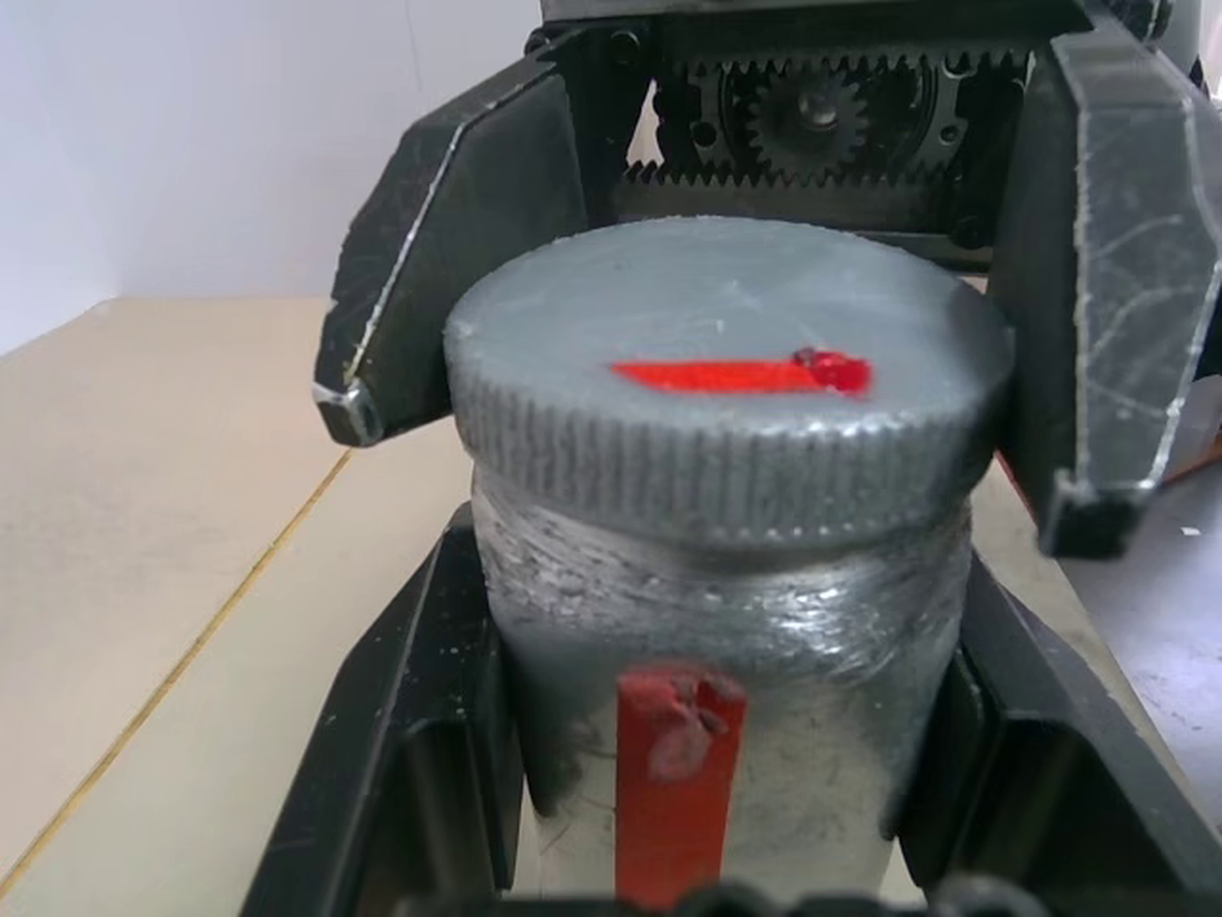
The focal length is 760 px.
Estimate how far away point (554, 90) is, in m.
0.093
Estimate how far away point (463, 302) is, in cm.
6.3
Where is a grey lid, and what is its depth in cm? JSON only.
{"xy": [888, 467], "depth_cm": 5.1}
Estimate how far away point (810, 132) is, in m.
0.107
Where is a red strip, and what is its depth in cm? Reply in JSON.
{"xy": [680, 711], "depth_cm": 5.8}
